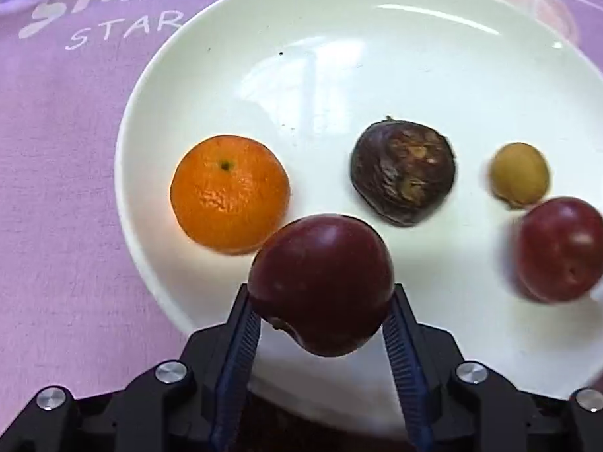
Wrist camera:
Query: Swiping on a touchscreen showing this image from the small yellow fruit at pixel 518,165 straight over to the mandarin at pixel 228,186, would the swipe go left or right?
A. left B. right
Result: A
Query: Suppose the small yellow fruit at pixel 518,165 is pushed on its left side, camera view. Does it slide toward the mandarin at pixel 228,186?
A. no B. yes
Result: A
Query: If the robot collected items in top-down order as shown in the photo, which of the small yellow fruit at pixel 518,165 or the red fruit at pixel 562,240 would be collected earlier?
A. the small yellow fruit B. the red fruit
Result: A
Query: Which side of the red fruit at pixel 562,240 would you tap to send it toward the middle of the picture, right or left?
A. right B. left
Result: A
